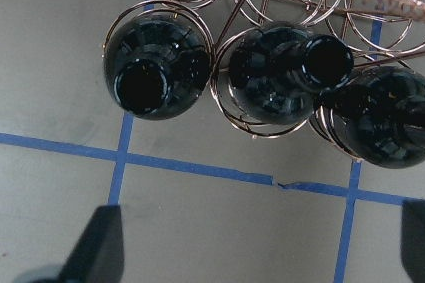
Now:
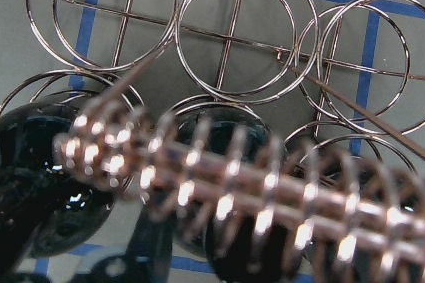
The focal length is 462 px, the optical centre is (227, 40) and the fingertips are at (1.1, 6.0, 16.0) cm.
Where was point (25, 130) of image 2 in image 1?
[142, 30]
